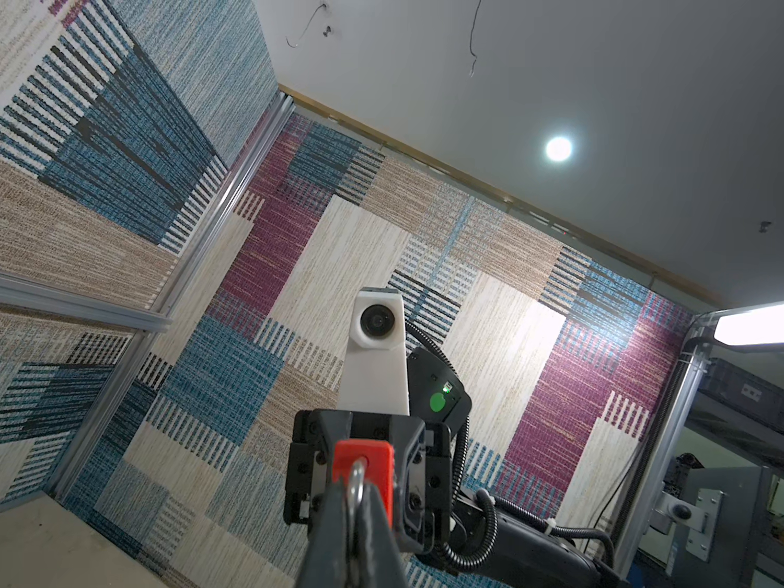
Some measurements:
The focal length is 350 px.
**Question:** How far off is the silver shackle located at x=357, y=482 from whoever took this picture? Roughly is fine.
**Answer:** The silver shackle located at x=357, y=482 sits about 4 inches away.

